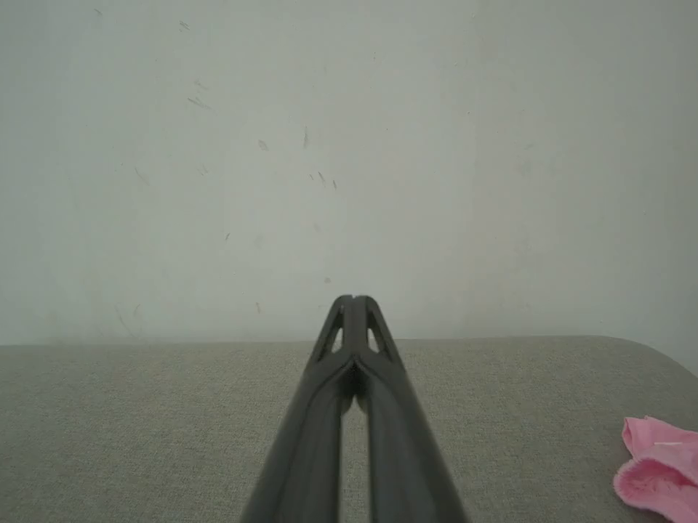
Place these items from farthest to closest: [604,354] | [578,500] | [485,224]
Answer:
1. [485,224]
2. [604,354]
3. [578,500]

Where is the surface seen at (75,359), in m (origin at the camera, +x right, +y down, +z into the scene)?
(-0.346, 0.125, 0.449)

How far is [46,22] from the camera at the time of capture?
0.464 meters

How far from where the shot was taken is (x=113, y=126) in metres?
0.506

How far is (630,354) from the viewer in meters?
0.405

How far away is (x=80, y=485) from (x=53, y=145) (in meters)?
0.490

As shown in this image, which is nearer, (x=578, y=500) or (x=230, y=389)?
(x=578, y=500)

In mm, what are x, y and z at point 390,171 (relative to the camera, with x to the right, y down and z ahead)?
(57, -123, 487)

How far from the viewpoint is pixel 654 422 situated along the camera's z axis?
270 millimetres

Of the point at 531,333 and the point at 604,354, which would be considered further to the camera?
the point at 531,333

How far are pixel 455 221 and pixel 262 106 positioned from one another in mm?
307

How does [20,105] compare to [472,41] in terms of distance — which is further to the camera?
[20,105]

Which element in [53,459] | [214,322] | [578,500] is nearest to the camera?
[578,500]

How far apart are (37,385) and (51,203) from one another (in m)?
0.308

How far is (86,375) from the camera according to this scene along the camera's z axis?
16.39 inches

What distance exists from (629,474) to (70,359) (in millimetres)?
587

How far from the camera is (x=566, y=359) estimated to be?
395 mm

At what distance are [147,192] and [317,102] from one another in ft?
0.956

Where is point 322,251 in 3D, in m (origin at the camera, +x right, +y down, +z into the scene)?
(-0.040, -0.015, 0.543)

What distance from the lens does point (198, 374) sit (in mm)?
408

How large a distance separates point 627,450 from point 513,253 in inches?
11.26

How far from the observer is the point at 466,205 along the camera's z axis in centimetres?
49.0

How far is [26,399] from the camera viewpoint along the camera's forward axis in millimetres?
378
